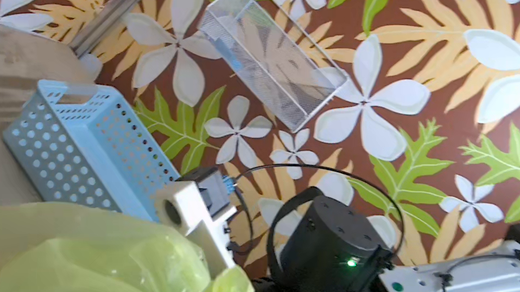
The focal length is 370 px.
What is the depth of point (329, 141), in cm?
75.6
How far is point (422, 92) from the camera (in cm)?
71.5
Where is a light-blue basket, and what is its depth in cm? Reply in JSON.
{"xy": [117, 160], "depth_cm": 63.3}
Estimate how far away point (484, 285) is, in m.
0.350
